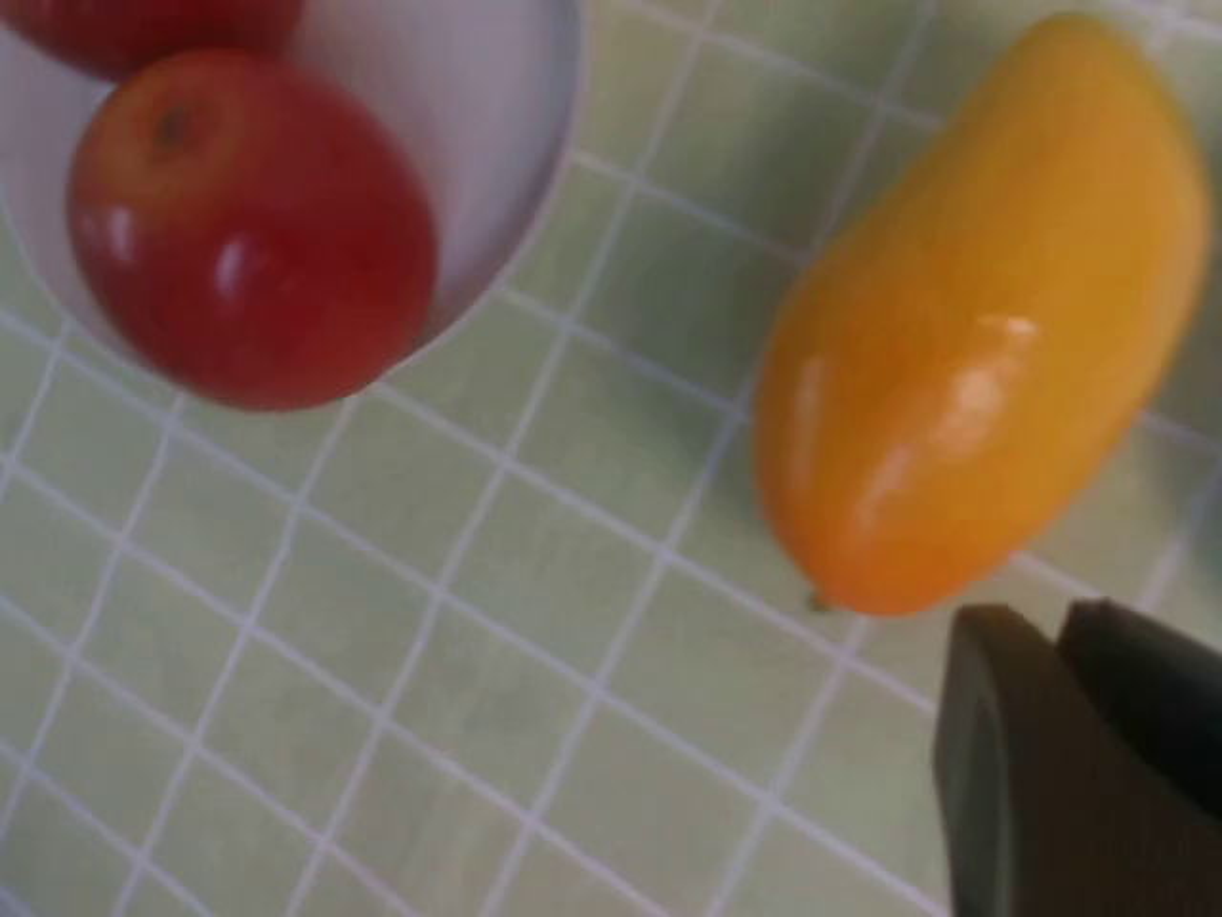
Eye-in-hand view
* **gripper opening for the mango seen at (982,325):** 6.3 centimetres
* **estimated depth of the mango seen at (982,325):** 20.5 centimetres
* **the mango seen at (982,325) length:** 10.6 centimetres
